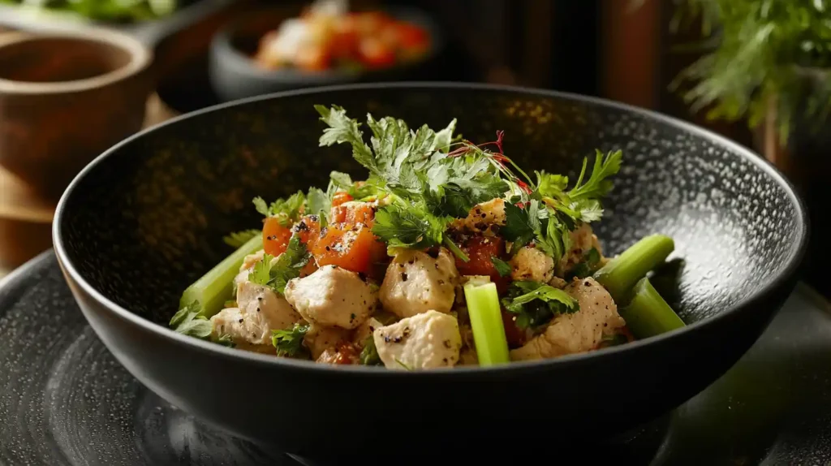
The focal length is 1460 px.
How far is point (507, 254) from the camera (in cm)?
43.0
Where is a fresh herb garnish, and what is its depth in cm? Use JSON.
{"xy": [415, 177], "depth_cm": 42.7}
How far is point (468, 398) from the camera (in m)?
0.351
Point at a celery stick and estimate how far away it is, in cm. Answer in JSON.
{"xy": [486, 323], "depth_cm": 39.8}
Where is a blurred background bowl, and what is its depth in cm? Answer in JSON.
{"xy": [262, 79], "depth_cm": 73.0}
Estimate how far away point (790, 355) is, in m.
0.436
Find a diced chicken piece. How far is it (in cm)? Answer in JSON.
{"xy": [576, 324], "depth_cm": 41.1}
